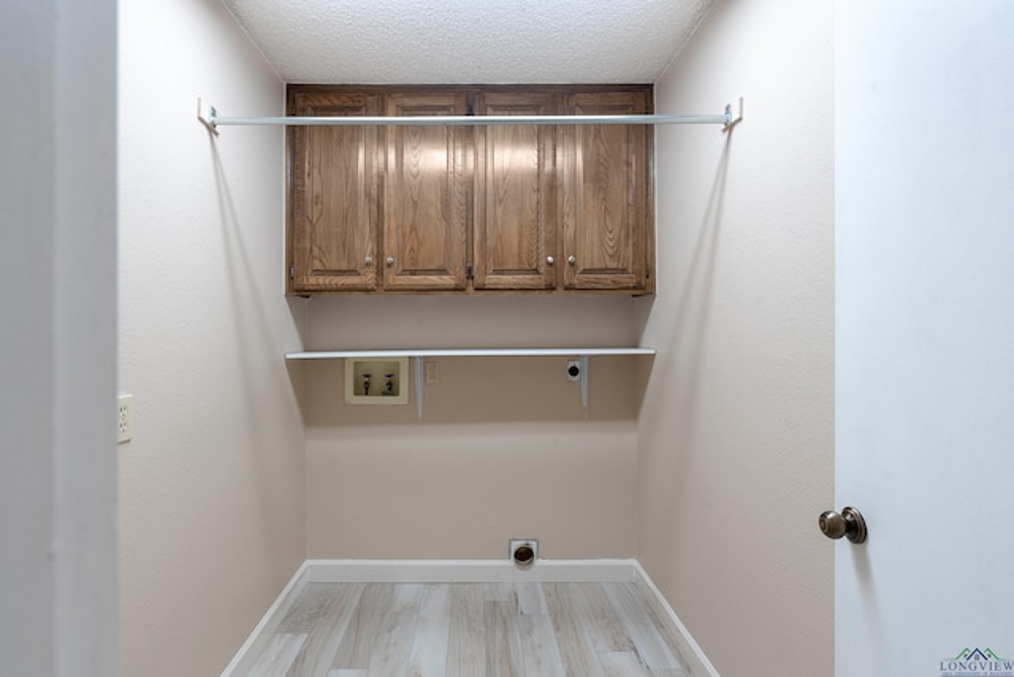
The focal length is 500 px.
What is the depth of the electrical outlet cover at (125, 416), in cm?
122.0
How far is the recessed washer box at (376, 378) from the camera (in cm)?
257.6
